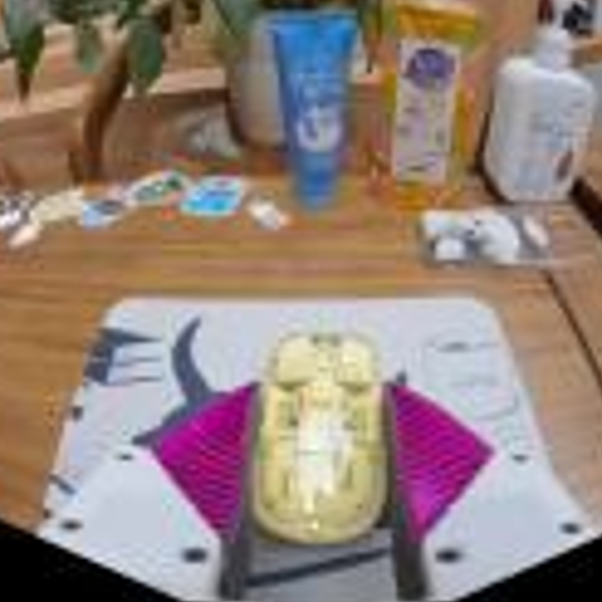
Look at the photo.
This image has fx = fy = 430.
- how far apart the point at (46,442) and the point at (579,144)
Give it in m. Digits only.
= 0.459
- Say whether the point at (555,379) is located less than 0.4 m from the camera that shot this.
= yes
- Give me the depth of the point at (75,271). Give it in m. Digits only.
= 0.308
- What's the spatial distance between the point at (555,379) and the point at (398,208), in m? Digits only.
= 0.196
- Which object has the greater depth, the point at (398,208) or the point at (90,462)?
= point at (398,208)
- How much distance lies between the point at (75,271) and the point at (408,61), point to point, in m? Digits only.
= 0.302
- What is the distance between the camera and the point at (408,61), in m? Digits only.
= 0.267
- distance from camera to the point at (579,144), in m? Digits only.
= 0.300
